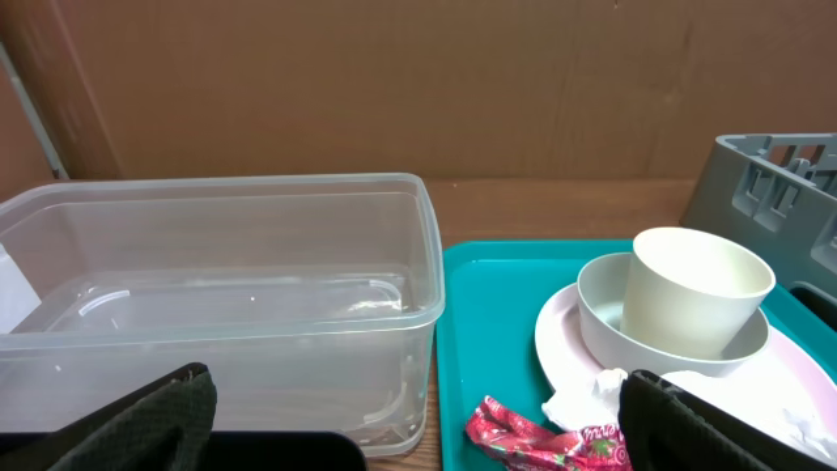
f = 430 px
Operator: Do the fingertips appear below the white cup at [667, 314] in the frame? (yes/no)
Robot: Yes.
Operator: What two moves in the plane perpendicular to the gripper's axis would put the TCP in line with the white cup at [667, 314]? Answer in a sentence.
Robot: To center the white cup at [667, 314] on the tool axis, the gripper moves 15.0 centimetres right and 8.2 centimetres down.
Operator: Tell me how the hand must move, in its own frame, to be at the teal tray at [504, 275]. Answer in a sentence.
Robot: The TCP reaches the teal tray at [504, 275] after a tool-frame translation of 8.1 centimetres right, 14.0 centimetres down and 27.9 centimetres forward.
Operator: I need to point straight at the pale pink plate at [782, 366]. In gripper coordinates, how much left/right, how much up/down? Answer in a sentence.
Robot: It's 25.1 centimetres right and 13.7 centimetres down in the gripper's frame.
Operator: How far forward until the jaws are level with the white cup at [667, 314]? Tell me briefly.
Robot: Something like 13.8 centimetres.
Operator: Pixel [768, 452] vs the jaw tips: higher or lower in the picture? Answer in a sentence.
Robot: Pixel [768, 452] is lower in the picture.
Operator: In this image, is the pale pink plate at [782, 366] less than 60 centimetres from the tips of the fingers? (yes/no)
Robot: Yes
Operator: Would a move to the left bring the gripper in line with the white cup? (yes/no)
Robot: No
